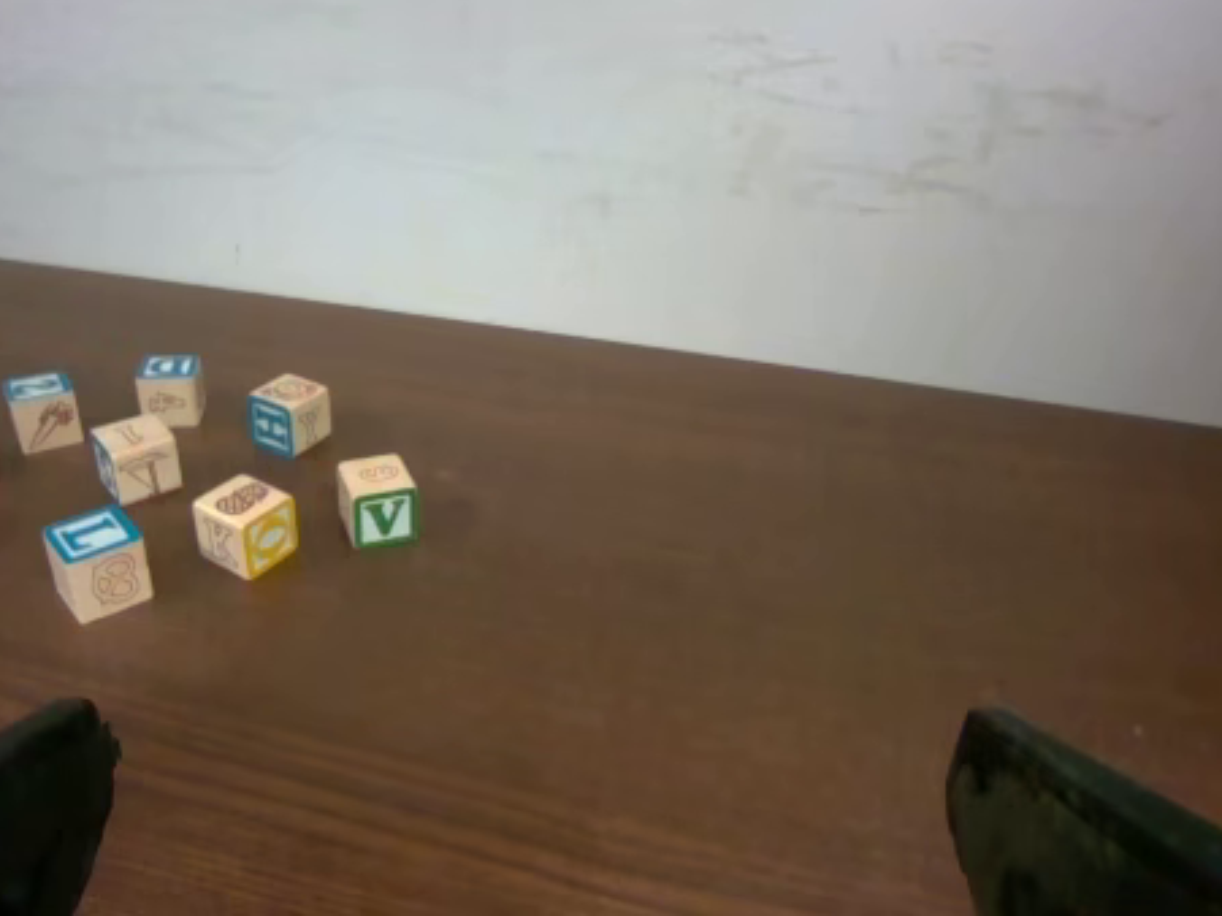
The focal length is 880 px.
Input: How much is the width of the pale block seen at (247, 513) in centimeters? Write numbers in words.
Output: Five centimetres.
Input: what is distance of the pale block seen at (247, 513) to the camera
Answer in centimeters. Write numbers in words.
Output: Thirty-seven centimetres.
